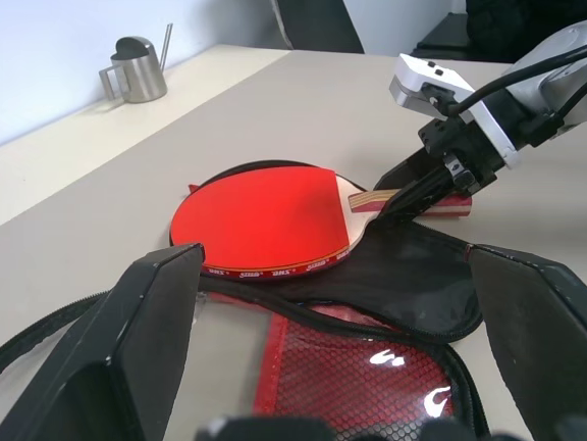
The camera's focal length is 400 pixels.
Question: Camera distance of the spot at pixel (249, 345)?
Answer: 25.5 cm

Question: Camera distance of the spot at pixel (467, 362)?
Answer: 22.9 cm

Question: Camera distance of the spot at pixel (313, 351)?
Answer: 23.7 cm

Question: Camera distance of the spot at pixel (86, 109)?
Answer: 65.8 cm

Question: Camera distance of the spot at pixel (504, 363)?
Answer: 8.5 cm

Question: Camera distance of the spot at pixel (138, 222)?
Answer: 37.4 cm

